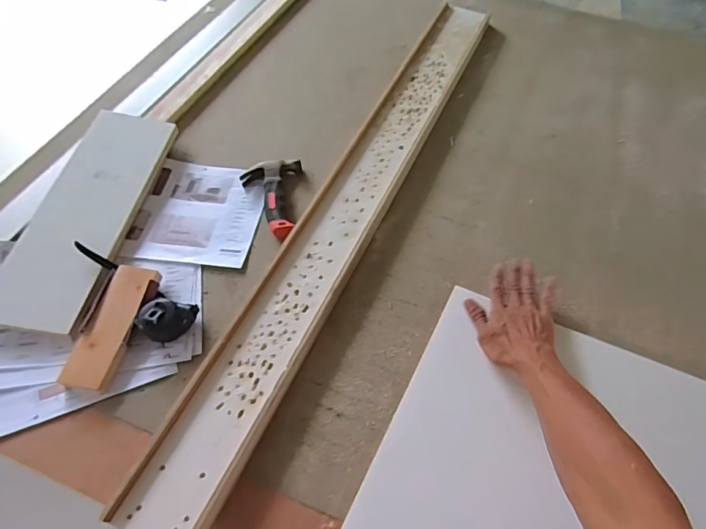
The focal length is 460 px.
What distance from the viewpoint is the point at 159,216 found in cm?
80.2

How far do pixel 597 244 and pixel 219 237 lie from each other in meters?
0.614

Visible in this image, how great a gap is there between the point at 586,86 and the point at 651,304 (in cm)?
52.4

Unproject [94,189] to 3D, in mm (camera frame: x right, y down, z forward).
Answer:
(-405, -116, 792)

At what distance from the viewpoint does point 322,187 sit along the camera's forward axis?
803 millimetres

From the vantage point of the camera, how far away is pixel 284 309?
678 millimetres

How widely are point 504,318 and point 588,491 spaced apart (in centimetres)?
28.0

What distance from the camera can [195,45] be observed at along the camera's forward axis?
1.038 metres

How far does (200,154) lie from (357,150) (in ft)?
0.914

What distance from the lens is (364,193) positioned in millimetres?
792

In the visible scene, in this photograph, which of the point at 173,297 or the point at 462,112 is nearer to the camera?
the point at 173,297

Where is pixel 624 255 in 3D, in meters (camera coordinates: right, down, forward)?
(0.435, -0.015, 0.693)

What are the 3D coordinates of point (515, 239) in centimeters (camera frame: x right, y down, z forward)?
(26.8, -4.2, 73.2)

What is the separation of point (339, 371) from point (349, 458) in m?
0.118

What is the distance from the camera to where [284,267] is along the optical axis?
717 mm

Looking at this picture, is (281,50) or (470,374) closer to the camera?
(470,374)

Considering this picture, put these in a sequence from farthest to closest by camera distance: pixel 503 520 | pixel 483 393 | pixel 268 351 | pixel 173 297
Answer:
1. pixel 173 297
2. pixel 268 351
3. pixel 483 393
4. pixel 503 520

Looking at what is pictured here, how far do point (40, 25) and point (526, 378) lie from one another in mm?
2584

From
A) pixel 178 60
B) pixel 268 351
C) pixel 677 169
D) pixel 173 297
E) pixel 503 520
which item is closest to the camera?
pixel 503 520

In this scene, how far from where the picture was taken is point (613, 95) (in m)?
0.922

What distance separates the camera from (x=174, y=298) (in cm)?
71.3

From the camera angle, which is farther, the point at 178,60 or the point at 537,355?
the point at 178,60

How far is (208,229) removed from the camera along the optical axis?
0.785 metres
